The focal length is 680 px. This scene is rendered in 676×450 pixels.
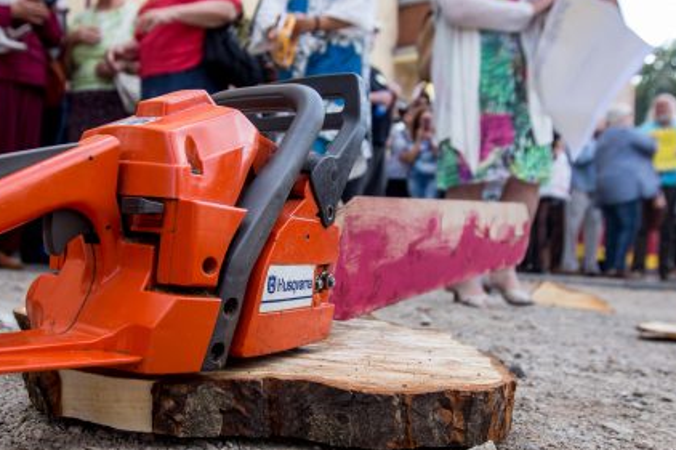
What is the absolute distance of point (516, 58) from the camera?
3.15m

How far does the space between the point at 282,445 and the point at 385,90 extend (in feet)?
11.6

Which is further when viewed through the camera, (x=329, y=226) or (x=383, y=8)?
(x=383, y=8)

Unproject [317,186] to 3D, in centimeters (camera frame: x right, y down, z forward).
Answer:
(-4, -7, 132)

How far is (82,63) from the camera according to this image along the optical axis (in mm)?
3953

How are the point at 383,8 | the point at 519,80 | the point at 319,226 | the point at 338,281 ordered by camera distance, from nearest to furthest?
the point at 319,226, the point at 338,281, the point at 519,80, the point at 383,8

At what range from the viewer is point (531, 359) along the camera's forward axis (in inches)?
85.5

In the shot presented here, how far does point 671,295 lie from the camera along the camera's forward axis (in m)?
5.82

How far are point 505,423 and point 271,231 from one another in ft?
1.90

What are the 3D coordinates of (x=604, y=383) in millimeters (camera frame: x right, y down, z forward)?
(738, 448, 1929)

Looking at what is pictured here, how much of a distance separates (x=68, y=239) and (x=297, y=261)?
1.38 feet

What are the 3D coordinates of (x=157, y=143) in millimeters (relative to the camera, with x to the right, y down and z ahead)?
(-278, -122, 1045)

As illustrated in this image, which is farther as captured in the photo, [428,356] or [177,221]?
[428,356]

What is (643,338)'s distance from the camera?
9.58ft

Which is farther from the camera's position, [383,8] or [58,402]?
[383,8]

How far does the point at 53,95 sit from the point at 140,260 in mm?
3621

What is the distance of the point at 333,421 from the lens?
1.17m

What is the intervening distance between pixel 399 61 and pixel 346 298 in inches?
420

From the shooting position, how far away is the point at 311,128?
50.5 inches

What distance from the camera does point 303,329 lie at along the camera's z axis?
1337mm

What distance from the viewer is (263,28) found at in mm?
3024

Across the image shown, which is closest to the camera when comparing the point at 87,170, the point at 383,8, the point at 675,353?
the point at 87,170

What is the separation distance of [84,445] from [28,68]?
10.6ft
